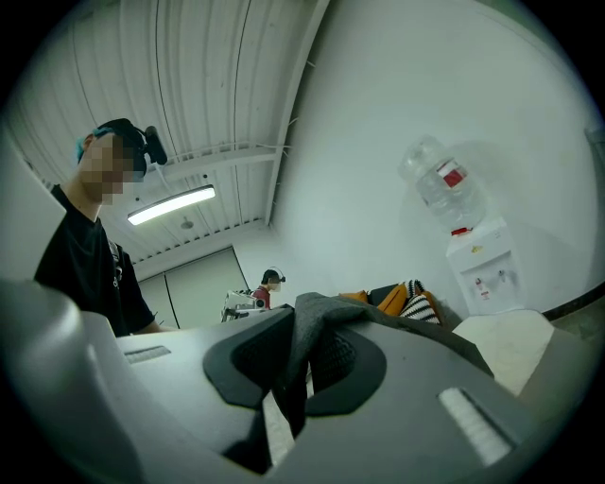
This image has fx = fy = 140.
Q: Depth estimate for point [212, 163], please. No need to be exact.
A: 141 centimeters
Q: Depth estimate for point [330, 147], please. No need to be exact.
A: 121 centimeters
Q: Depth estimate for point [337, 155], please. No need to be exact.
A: 117 centimeters
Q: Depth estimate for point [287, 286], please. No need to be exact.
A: 280 centimeters
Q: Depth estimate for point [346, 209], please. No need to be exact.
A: 132 centimeters
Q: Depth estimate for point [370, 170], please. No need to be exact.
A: 97 centimeters
